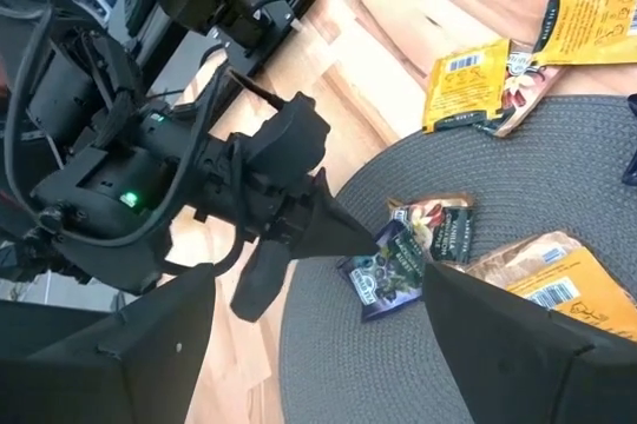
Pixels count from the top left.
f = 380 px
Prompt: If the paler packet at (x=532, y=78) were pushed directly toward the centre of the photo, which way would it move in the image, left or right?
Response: left

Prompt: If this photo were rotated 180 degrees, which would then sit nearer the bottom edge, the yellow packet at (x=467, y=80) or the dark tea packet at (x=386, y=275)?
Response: the yellow packet

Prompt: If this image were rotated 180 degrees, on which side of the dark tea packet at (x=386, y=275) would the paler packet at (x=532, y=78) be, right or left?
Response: left

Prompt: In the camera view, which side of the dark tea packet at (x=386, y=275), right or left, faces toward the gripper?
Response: left

